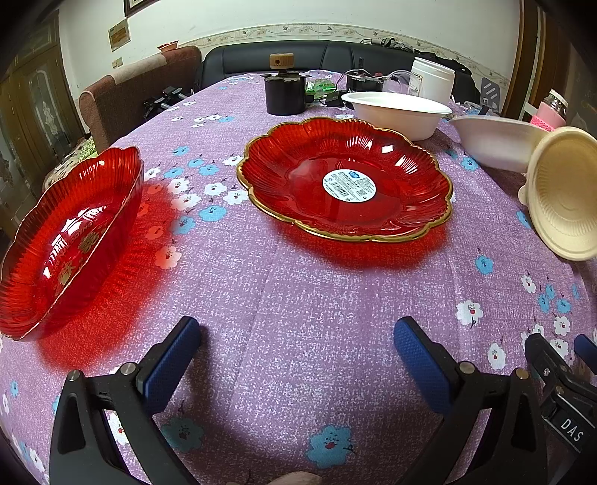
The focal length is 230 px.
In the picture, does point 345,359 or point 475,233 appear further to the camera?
point 475,233

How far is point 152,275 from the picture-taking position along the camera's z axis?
0.419 feet

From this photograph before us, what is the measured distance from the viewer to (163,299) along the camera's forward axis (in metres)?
0.118

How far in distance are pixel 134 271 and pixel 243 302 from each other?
8.5 cm

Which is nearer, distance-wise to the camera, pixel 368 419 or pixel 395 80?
pixel 368 419

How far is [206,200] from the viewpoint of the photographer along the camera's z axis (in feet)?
0.550

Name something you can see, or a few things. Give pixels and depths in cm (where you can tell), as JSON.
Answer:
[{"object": "red deep dish", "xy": [63, 243]}, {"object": "label", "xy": [347, 183], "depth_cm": 17.6}, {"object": "chair", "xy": [137, 101], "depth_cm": 83.3}, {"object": "wooden knob", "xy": [281, 61], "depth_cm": 22.5}, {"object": "white jar", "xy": [433, 82], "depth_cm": 25.9}, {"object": "pink-sleeved bottle", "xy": [550, 112]}]

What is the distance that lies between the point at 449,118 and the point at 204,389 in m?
0.516

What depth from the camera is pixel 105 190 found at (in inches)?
6.42

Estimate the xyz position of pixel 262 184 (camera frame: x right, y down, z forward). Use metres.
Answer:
(-0.025, -0.048, 0.159)

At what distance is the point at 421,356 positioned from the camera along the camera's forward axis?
7.5 cm

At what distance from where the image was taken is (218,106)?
12.36 inches

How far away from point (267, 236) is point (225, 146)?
0.462ft

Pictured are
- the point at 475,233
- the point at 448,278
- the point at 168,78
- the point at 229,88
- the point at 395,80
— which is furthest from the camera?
the point at 168,78

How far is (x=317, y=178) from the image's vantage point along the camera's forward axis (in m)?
0.179

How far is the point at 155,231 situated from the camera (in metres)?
0.149

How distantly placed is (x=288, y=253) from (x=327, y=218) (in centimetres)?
3.8

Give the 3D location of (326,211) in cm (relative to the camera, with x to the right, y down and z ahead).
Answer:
(2.0, -2.8, 15.8)
